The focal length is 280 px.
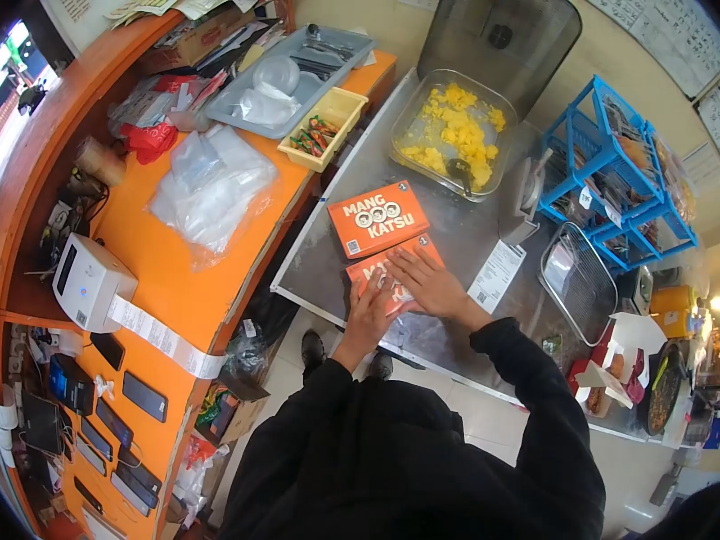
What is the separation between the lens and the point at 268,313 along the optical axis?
1.13m

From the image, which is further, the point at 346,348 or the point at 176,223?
the point at 176,223

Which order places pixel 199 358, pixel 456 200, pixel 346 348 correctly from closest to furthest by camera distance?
pixel 346 348 → pixel 199 358 → pixel 456 200

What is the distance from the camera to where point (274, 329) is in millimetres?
1143

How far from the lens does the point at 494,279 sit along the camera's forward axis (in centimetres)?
56.9

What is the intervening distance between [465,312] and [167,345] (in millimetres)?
645

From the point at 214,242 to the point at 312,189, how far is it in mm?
288

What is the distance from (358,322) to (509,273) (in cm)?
36.9

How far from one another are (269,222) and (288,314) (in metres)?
0.73

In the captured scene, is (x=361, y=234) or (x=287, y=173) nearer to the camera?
(x=361, y=234)

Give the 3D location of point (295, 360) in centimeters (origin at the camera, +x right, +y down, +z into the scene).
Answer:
(-29.3, 41.6, 120.4)

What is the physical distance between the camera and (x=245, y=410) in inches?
33.72

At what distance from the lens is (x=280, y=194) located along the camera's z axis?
1.994 feet

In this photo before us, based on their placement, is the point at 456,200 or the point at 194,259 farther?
the point at 456,200

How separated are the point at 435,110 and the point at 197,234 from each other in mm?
675

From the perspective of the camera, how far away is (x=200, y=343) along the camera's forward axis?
0.52 metres

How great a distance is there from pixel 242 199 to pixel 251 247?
0.389 feet

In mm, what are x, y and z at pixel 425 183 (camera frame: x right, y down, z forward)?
(149, -198, 607)

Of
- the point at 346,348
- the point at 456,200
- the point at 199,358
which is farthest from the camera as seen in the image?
the point at 456,200

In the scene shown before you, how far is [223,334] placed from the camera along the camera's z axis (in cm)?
55.7

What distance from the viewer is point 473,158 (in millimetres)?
607

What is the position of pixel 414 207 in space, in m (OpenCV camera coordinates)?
(0.107, -0.121, 0.526)

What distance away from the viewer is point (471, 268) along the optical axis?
1.886 feet
